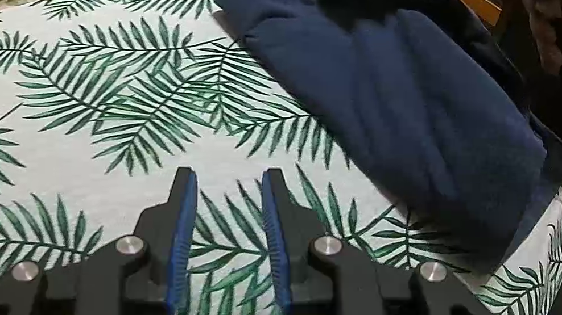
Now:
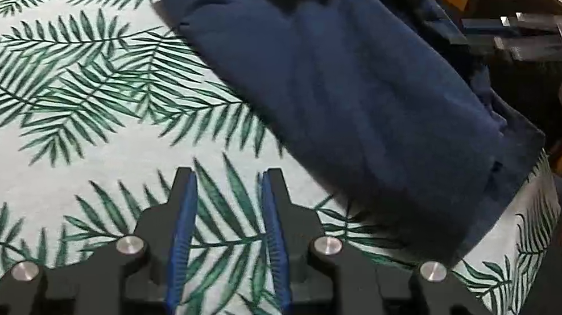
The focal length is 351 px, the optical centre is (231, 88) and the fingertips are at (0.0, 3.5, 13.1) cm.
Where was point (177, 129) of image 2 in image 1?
[252, 141]
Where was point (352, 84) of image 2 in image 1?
[414, 102]
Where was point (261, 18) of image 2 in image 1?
[320, 33]
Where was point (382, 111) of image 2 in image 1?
[436, 126]
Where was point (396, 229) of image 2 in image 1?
[450, 236]
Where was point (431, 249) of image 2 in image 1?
[479, 255]
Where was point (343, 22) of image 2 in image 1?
[400, 41]
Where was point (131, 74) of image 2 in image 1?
[200, 84]
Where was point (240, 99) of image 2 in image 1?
[307, 113]
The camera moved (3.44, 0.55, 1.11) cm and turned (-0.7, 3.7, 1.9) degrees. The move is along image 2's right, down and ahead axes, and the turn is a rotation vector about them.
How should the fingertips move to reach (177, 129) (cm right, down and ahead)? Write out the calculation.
Match in image 1: (252, 141)
Lens distortion: small
With the camera's turn undone = (252, 141) rotated by (0.7, -3.7, -1.9) degrees = (231, 136)
Shift in x = 231 - 177 = 54 px
Pixels from centre = 231 - 231 = 0 px
Depth = (focal length * move right - pixels from centre * move ahead) / shift = (351 * 3.44 - 0 * 1.11) / 54 = (1207.44 - 0) / 54 = 1207.44 / 54 = 22.4 cm
Right of the camera = (x - centre x) * depth / focal length = (177 - 231) * 22.4 / 351 = -3.4 cm
Down from the camera = (y - centre y) * depth / focal length = (129 - 88) * 22.4 / 351 = 2.6 cm
Offset = (right, down, depth) - fingertips = (-3.4, 2.6, 22.4) - (0.0, 3.5, 13.1) = (-3.4, -0.9, 9.3) cm
Between the fingers? no
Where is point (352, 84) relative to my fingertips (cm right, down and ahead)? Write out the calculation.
Match in image 1: (414, 102)
Lens distortion: too large to triangulate
Estimated depth: about 22.1 cm
Right of the camera: about 8.0 cm
Down from the camera: about -0.3 cm
Offset = (right, down, depth) - fingertips = (8.0, -0.3, 22.1) - (0.0, 3.5, 13.1) = (8.0, -3.8, 9.0) cm
Between the fingers? no
